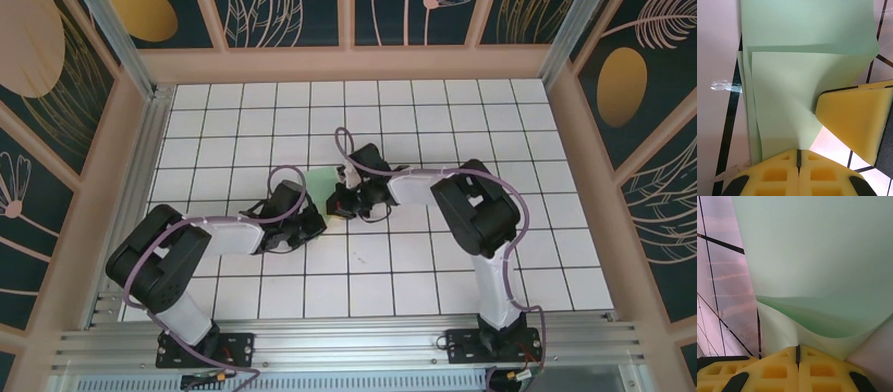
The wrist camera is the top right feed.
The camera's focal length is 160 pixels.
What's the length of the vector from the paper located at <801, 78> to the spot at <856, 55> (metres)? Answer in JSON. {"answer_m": 0.052}
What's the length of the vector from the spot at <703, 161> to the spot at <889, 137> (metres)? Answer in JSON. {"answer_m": 0.076}
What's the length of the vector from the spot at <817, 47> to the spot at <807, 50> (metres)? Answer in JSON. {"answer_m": 0.008}
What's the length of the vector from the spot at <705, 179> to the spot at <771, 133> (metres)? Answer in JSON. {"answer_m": 0.034}
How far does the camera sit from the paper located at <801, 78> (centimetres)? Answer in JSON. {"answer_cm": 8.6}
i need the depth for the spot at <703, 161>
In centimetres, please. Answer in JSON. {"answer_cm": 6.6}
